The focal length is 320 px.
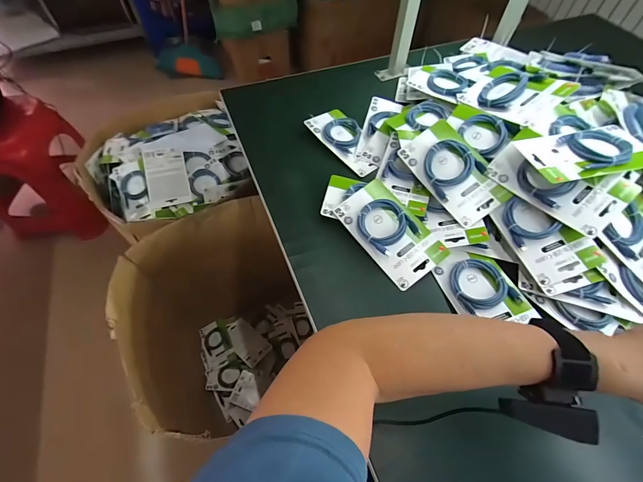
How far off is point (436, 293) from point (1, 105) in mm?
1676

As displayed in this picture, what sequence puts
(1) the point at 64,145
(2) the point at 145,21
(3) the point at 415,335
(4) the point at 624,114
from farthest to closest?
(2) the point at 145,21, (1) the point at 64,145, (4) the point at 624,114, (3) the point at 415,335

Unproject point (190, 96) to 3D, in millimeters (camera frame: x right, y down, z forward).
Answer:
(-434, -477, 1062)

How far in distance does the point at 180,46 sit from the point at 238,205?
76.04 inches

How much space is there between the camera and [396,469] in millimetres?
645

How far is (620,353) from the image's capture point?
10.82 inches

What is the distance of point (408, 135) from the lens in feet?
2.052

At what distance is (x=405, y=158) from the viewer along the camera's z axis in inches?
22.56

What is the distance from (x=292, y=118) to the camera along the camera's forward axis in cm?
73.9

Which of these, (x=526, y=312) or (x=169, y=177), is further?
(x=169, y=177)

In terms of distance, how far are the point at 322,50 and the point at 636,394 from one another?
218.3cm

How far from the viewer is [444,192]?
538mm

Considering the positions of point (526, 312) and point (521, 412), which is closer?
point (521, 412)

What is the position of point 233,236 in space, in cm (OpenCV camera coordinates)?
(-25.5, -1.2, 92.9)

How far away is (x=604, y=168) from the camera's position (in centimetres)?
47.3

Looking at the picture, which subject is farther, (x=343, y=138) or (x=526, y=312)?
(x=343, y=138)

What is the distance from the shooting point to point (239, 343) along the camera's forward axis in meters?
1.151

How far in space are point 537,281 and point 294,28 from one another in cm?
198.7

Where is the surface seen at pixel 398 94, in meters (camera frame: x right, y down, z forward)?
(0.184, -0.350, 0.769)

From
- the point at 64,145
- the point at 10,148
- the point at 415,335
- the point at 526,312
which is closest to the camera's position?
the point at 415,335

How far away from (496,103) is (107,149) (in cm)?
100.9

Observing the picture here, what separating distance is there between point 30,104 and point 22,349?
145.7 centimetres

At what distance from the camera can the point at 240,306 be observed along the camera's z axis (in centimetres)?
122.1
